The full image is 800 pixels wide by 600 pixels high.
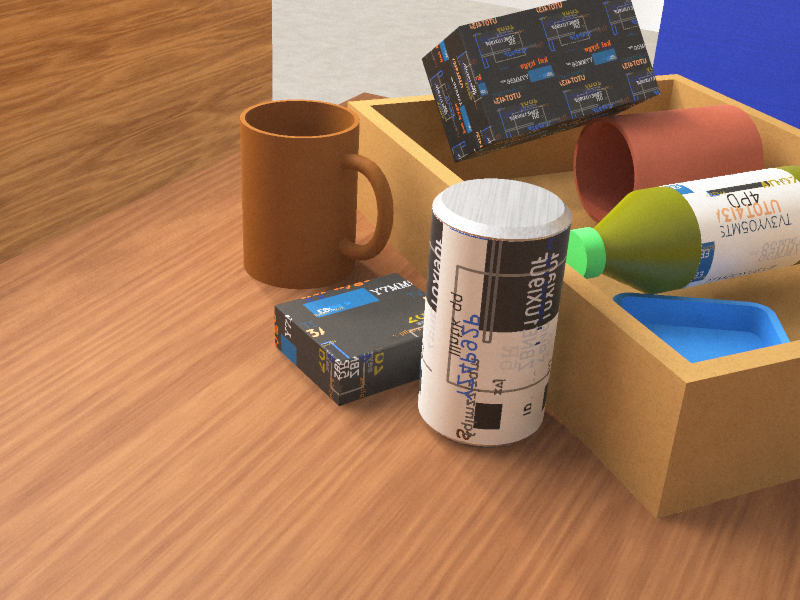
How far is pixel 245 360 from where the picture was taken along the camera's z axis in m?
0.57

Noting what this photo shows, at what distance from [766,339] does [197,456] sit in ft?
1.10

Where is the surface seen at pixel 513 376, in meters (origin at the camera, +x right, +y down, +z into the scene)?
(0.055, 0.037, 0.491)

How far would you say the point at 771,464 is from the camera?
49.0 centimetres

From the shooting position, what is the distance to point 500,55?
0.67 m

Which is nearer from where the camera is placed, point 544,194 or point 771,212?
point 544,194

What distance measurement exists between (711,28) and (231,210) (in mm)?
2021

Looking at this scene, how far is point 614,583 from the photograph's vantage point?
435 mm

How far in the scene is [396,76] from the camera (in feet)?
13.60

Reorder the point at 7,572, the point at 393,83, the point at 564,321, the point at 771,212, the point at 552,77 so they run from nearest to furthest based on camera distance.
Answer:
1. the point at 7,572
2. the point at 564,321
3. the point at 771,212
4. the point at 552,77
5. the point at 393,83

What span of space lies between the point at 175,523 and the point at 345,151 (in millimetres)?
263

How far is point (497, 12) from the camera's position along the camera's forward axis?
5.25 metres

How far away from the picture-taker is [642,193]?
0.61 meters

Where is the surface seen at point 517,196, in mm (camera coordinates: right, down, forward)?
(56, -49, 488)

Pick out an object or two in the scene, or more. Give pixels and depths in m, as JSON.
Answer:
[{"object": "mug", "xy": [306, 194], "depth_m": 0.622}]

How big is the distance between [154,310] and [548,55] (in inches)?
11.99

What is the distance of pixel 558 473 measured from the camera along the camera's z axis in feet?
1.64

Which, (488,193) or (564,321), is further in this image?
(564,321)
